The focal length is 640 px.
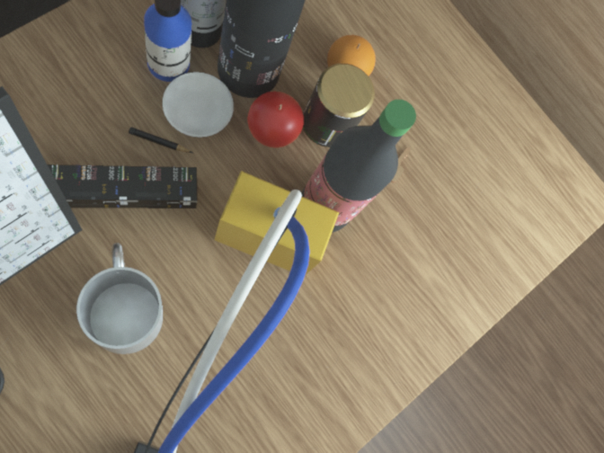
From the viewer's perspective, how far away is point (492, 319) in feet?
2.883

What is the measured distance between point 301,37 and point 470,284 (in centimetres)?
42.6

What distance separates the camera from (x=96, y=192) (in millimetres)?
779

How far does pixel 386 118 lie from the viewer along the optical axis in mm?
584

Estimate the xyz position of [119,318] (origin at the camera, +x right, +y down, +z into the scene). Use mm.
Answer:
(-221, 112, 781)

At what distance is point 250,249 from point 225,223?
3.13 inches

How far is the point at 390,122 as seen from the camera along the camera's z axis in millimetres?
583

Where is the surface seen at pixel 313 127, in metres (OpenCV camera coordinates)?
(0.015, -0.132, 0.856)

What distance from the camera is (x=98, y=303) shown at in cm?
78.1

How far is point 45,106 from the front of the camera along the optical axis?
833 millimetres

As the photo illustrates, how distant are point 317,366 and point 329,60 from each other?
0.414 m

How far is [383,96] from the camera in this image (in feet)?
3.059

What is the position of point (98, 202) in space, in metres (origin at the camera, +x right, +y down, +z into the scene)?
(-0.250, -0.029, 0.791)

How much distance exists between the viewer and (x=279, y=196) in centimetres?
75.0

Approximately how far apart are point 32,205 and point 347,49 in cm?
48.4

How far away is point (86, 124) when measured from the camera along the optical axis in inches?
32.97
